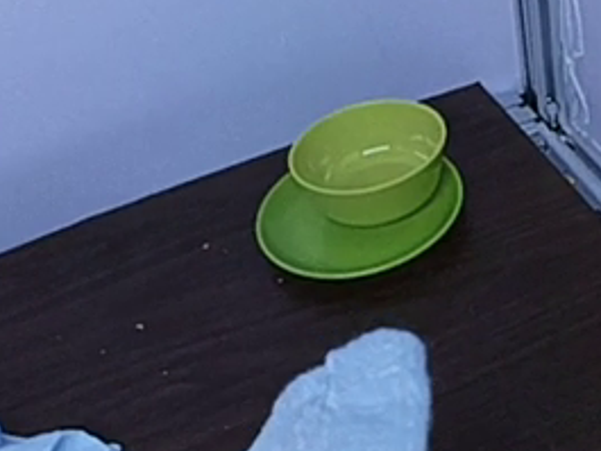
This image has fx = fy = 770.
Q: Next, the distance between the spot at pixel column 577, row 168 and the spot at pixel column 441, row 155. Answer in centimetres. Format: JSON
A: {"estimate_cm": 14.4}
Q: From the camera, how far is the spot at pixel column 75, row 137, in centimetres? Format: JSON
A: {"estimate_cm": 62.8}
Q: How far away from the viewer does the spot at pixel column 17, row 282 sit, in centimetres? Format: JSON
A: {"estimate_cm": 62.4}
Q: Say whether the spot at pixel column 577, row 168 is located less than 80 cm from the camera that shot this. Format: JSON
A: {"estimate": true}
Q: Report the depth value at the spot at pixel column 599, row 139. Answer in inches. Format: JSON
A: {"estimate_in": 24.4}
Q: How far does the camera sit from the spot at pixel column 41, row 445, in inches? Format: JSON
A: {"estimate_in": 17.1}
